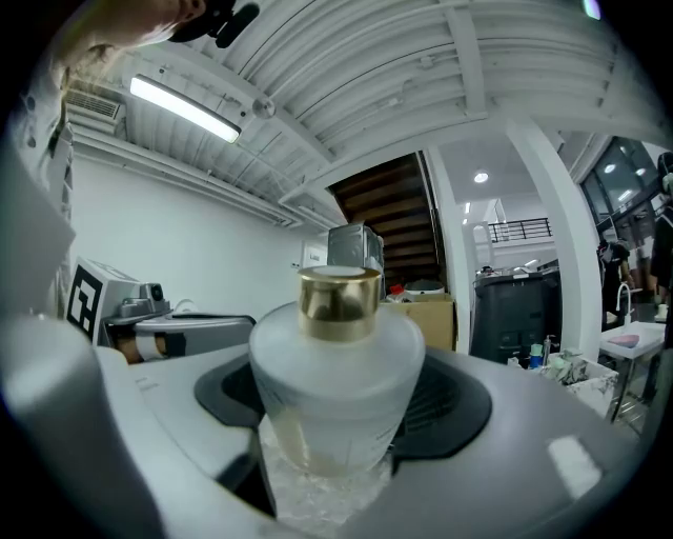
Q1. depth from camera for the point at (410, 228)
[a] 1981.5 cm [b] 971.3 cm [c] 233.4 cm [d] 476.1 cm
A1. c

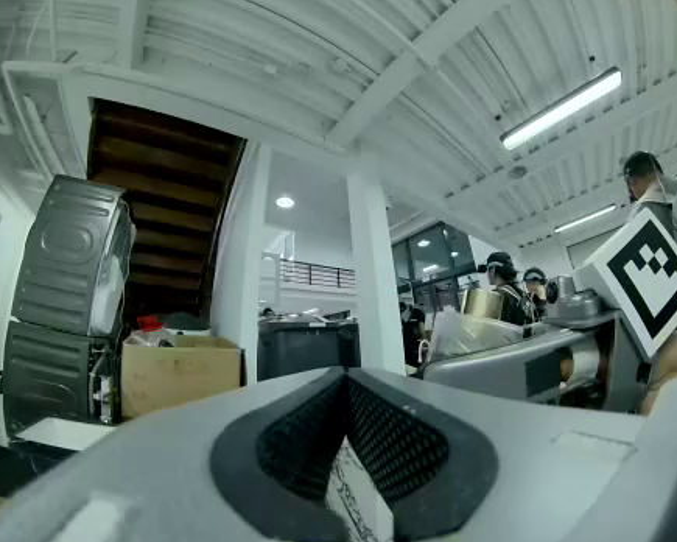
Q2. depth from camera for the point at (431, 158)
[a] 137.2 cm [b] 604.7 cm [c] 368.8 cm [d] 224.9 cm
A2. d

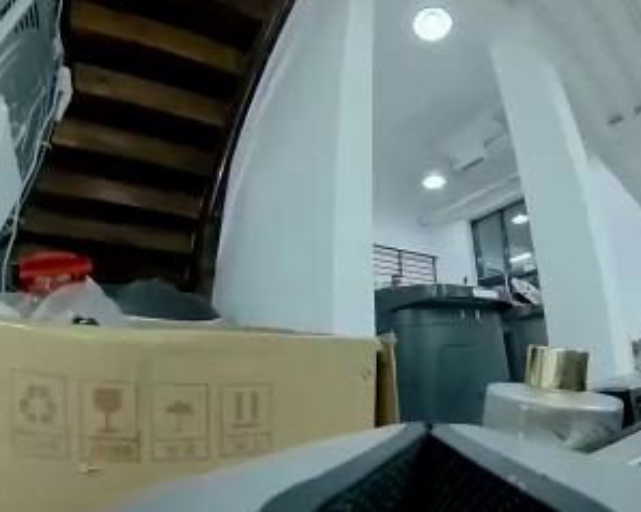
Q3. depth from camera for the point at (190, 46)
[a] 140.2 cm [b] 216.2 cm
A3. a

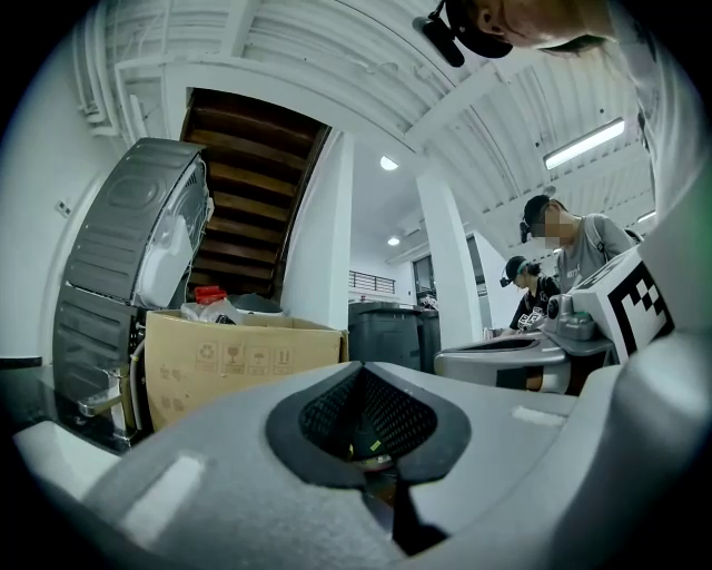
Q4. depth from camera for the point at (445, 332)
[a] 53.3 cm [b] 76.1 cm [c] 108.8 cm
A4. c

